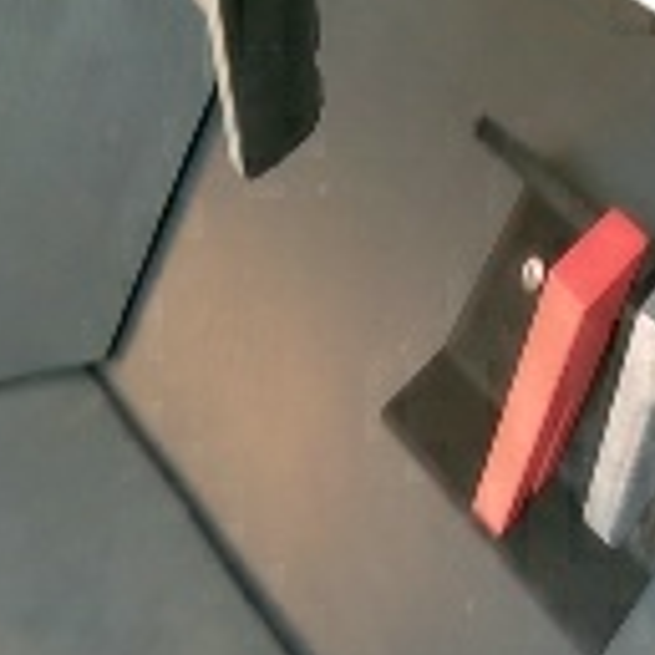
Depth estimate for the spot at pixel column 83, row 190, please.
45.1 cm
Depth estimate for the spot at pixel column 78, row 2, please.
42.2 cm
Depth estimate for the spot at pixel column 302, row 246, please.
41.5 cm
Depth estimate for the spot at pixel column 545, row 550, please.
31.5 cm
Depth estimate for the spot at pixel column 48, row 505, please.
45.1 cm
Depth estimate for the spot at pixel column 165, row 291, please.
46.5 cm
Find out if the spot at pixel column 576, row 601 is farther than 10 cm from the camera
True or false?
true
